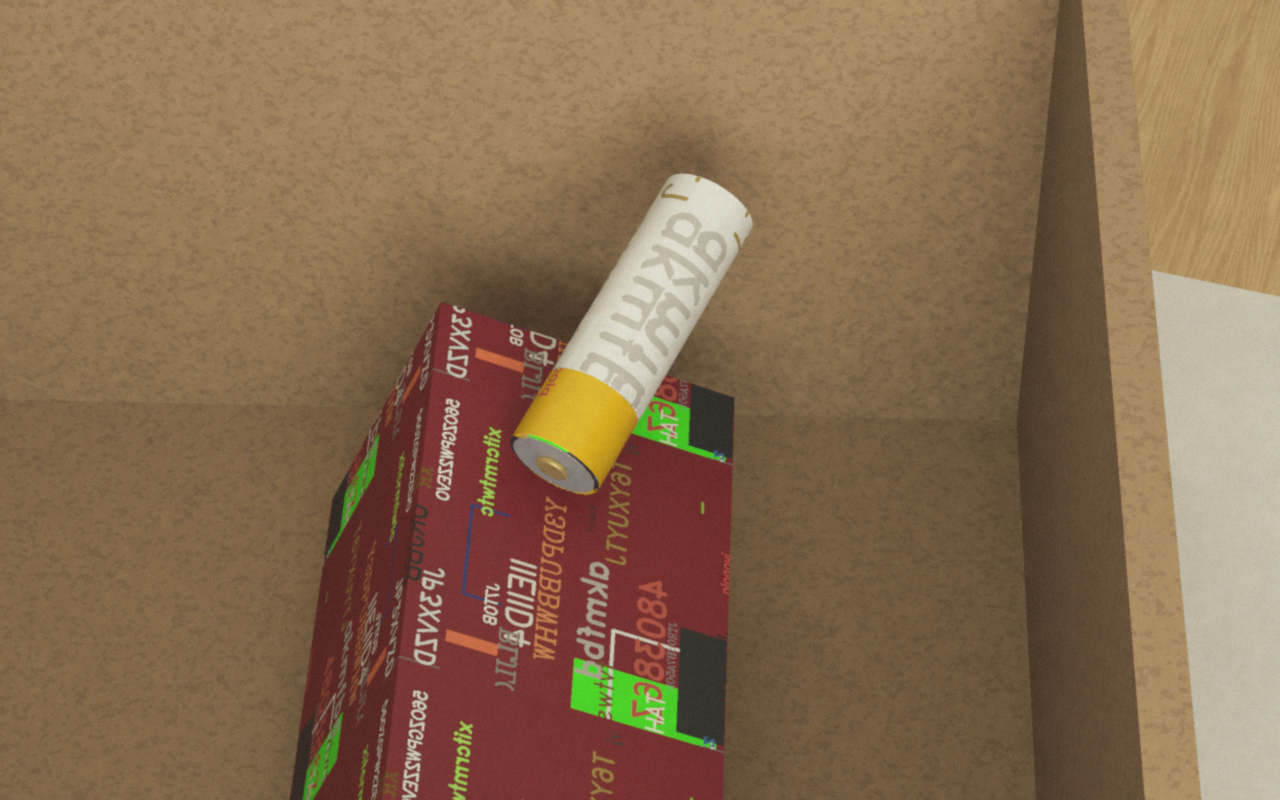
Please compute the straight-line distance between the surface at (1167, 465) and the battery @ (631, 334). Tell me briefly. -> ~0.143 m
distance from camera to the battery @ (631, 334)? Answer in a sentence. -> It's roughly 0.677 m from the lens.
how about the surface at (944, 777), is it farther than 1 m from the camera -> No
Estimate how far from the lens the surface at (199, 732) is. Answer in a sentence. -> The depth is 0.745 m.
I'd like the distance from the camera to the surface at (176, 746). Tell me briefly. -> Around 0.742 m.
